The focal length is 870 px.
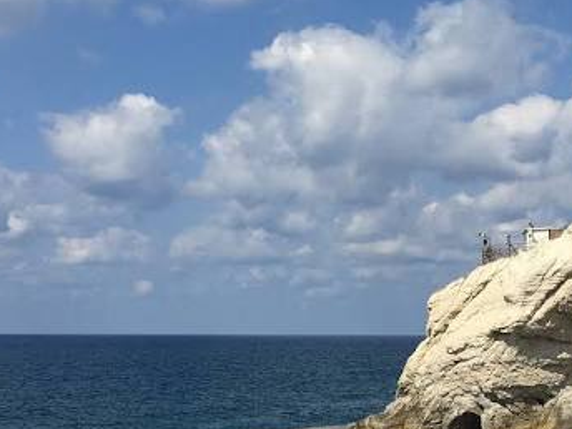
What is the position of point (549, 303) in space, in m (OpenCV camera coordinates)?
(16.11, 5.46, 51.88)

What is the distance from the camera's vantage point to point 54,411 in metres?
80.5

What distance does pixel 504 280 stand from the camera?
5678 cm

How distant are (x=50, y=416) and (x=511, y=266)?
41979 millimetres

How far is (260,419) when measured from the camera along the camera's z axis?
7190 centimetres

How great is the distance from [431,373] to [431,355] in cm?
126

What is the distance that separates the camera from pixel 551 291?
52188 millimetres

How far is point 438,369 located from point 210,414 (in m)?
26.8

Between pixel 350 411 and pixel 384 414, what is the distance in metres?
19.1

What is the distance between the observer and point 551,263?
5274 centimetres

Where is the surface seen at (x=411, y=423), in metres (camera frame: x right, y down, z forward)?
(8.32, 13.74, 56.98)

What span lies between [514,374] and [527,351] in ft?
5.66

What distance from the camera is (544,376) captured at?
2113 inches

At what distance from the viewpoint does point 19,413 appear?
260 ft

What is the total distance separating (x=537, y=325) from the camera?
52.1m

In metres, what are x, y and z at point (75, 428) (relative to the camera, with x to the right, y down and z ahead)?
(-15.70, 16.15, 68.34)

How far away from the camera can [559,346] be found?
53.3m
